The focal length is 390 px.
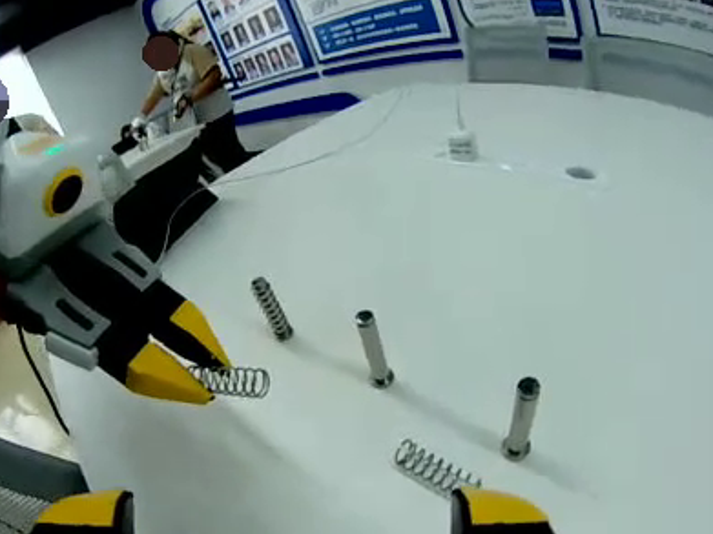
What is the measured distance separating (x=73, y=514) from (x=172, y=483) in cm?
19.2

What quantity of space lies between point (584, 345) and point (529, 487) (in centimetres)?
11.1

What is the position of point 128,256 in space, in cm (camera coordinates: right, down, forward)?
(-13.7, -1.0, 20.4)

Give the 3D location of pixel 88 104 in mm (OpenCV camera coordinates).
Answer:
(-2971, -2030, 3382)

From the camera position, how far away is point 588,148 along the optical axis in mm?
487

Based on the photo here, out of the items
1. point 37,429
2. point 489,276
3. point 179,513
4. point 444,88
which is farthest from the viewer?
point 37,429

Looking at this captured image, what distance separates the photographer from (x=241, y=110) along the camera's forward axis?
12.002 feet

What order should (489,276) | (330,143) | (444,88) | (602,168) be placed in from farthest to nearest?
(444,88) → (330,143) → (602,168) → (489,276)

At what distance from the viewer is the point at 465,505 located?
0.083 m

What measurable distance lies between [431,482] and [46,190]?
0.820 ft

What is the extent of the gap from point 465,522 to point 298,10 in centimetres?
314.8

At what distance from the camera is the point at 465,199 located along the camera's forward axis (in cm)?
43.2

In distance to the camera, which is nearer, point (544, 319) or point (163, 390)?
point (163, 390)

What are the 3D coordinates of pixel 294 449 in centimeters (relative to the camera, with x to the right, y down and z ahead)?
(-3.7, 11.5, 22.1)

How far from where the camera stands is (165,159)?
187.0cm

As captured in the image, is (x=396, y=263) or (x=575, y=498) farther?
(x=396, y=263)

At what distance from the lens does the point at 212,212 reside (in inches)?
25.00

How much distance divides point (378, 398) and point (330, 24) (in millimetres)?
2849

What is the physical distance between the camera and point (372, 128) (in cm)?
79.1

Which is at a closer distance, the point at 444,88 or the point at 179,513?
the point at 179,513

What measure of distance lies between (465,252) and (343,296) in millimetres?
121

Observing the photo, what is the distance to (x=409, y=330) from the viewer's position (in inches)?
11.27

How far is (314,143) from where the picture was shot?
31.75 inches
